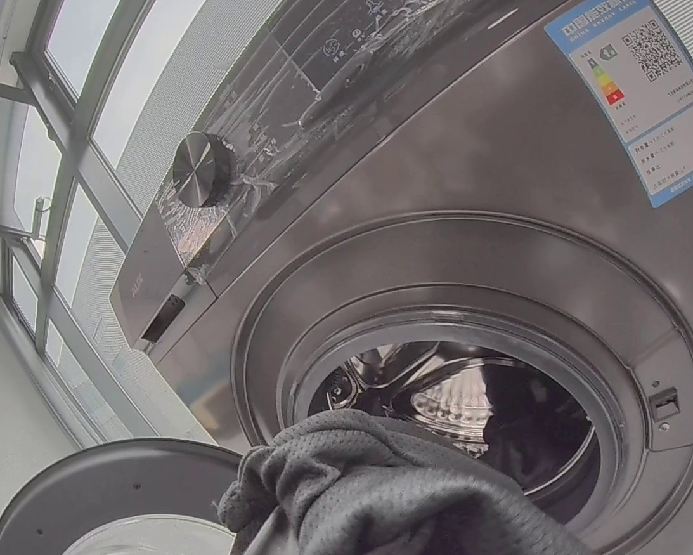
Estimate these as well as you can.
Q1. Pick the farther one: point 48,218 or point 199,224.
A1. point 48,218

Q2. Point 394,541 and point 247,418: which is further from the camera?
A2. point 247,418

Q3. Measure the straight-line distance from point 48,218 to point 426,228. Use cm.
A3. 251.5 centimeters

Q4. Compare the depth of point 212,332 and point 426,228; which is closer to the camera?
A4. point 426,228

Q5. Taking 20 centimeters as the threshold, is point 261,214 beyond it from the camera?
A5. yes

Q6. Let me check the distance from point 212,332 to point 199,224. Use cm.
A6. 11.4 centimeters

